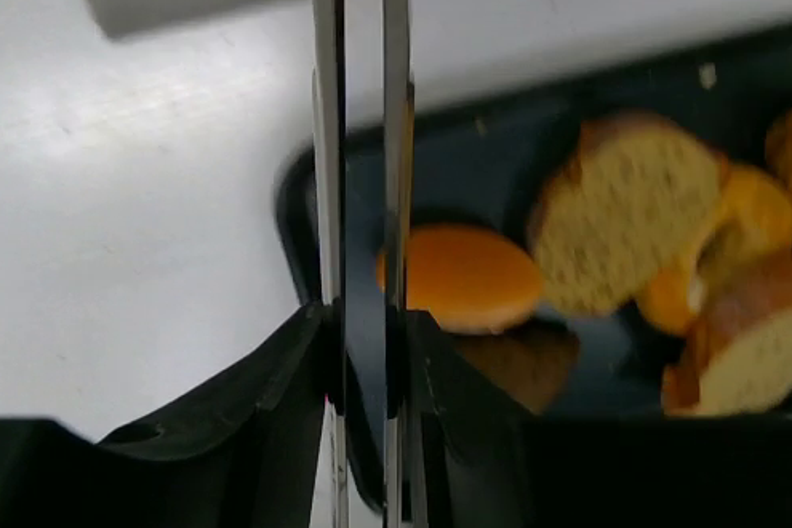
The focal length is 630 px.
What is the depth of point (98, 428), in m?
0.361
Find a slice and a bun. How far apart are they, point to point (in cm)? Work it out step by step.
Slice: at (624, 210), depth ≈ 31.9 cm
Bun: at (463, 279), depth ≈ 31.4 cm
Difference in the image plane ≈ 9.0 cm
Depth difference = 31.9 − 31.4 = 0.5 cm
Distance = √(difference in the image plane² + depth difference²) = √(9.0² + 0.5²) = 9.0 cm
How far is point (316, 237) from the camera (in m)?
0.343
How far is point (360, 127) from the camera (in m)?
0.321
